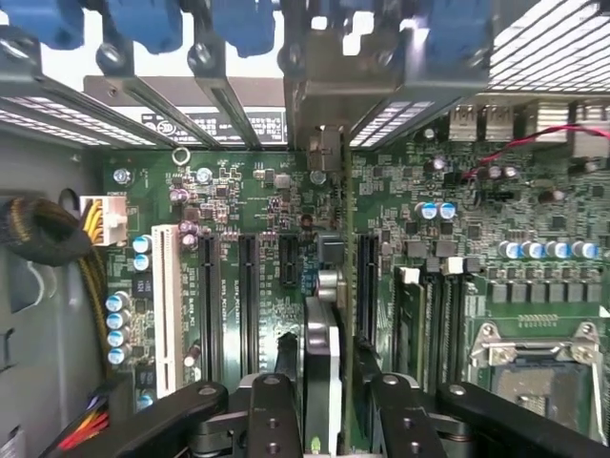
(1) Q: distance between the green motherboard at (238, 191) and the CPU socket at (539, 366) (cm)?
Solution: Approximately 18.8 cm.
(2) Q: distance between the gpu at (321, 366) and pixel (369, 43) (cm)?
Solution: Approximately 9.0 cm.
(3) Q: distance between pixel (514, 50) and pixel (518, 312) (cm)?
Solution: Approximately 14.2 cm.
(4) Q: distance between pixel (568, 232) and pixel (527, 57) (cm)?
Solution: Approximately 12.0 cm.
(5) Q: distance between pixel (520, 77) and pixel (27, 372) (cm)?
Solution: Approximately 22.4 cm.
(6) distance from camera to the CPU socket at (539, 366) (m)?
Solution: Approximately 0.203 m.
